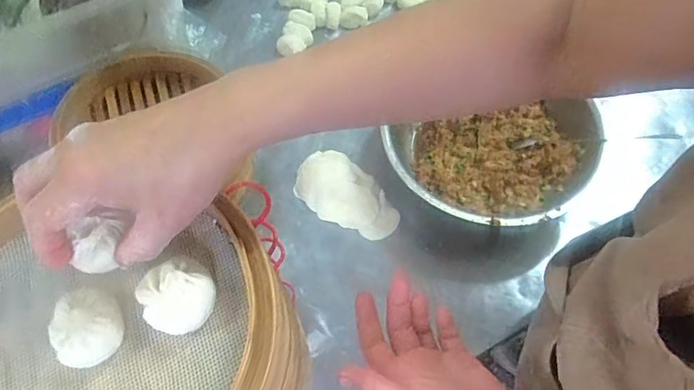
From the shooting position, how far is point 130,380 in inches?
11.42

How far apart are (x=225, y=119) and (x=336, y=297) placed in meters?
0.392

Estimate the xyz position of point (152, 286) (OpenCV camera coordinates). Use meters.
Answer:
(-0.116, 0.054, 0.286)

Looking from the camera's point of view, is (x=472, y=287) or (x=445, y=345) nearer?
(x=445, y=345)

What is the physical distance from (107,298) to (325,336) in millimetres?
316

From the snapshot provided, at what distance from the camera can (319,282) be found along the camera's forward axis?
0.600m

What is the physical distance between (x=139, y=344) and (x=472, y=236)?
1.479ft

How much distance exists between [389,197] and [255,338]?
404 mm

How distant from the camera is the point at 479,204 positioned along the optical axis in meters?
0.625

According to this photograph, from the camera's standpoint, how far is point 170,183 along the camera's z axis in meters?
0.246

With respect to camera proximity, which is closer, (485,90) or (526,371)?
(485,90)

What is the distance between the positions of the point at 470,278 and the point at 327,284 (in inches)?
7.09

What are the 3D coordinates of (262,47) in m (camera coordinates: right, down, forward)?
(-0.140, -0.245, 0.796)

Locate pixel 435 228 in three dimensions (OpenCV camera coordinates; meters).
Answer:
(0.119, 0.046, 0.645)

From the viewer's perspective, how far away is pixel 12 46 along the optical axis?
0.550 m

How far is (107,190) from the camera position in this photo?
9.36 inches

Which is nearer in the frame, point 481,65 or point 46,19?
point 481,65

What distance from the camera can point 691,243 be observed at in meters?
0.259

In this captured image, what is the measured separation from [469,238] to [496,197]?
0.064 metres

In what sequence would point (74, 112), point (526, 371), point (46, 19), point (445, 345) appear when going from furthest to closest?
point (74, 112)
point (46, 19)
point (526, 371)
point (445, 345)

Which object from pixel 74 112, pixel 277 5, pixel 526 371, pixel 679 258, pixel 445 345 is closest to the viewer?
pixel 679 258

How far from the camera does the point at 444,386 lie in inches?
12.84

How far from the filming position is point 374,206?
0.640 meters
